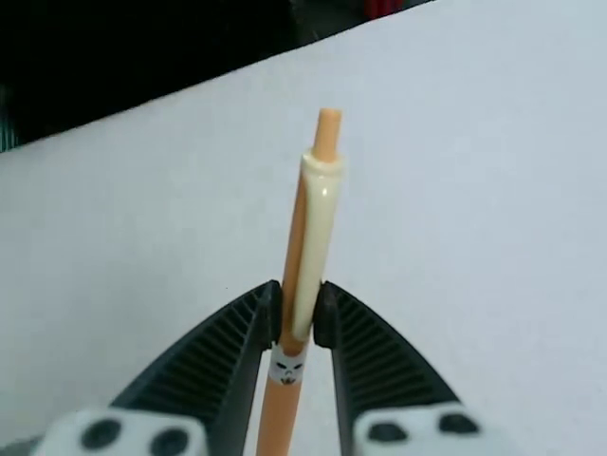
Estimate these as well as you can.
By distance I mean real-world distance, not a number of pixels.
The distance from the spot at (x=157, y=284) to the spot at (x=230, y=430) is 30.7 centimetres.
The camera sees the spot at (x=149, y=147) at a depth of 41.6 centimetres.
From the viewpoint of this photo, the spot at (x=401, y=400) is 8.7 centimetres away.
